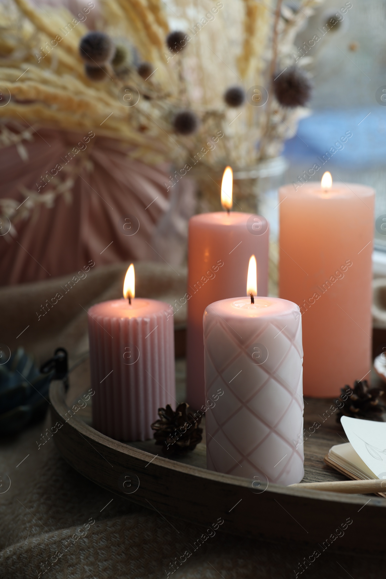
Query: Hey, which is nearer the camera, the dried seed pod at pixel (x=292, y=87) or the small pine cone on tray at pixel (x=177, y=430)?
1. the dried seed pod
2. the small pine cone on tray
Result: 2
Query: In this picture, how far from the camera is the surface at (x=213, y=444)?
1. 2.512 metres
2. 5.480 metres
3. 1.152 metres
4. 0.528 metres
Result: 4
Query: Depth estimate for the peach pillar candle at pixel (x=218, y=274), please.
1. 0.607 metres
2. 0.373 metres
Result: 1
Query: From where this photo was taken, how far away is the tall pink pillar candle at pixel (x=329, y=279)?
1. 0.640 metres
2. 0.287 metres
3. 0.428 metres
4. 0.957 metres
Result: 1
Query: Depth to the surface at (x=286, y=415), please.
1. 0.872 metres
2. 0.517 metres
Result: 2
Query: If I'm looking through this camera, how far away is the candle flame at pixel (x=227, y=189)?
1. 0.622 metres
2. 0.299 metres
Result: 1
